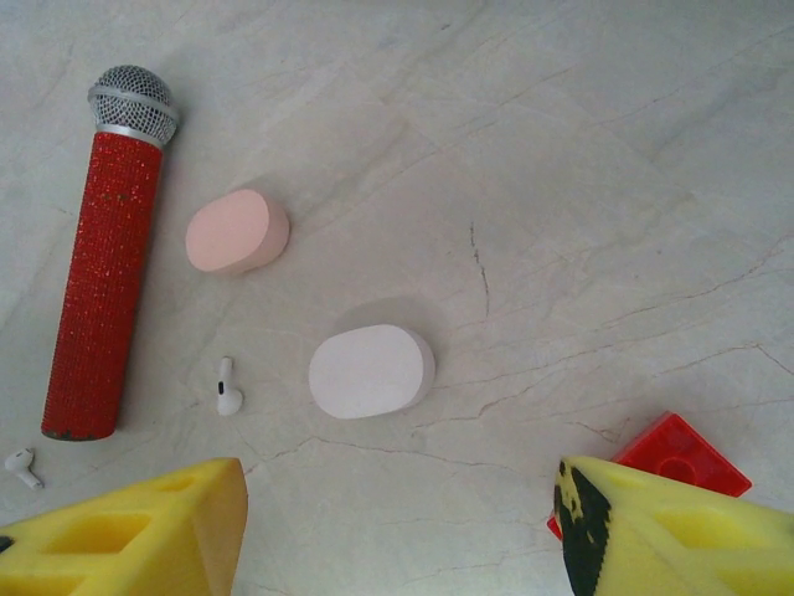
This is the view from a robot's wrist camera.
I need the red microphone at the white oval case near column 370, row 370. Do I move it left or right in the picture?
A. left
B. right

B

I need the pink case near column 236, row 231 at the white oval case near column 370, row 370. Do I move it left or right in the picture?
A. right
B. left

A

In terms of the image's left and right, which way does the red microphone go to reach the white earbud?
A. right
B. left

A

Which horizontal direction in the frame leads the white oval case near column 370, row 370 to the red brick near column 676, row 460?
A. left
B. right

B

Would a finger opening of 0.06 m be too small for the white oval case near column 370, row 370?
A. No
B. Yes

A

Taking the red brick near column 676, row 460 as the reference, is the pink case near column 236, row 231 farther or closer from the camera's point of view?
A. farther
B. closer

A

Check this for me: is the pink case near column 236, row 231 narrower than 0.02 m?
A. Yes
B. No

B

On the screen, which way vertically is the red brick near column 676, row 460 from the white oval case near column 370, row 370? Up or down?
A. up
B. down

B

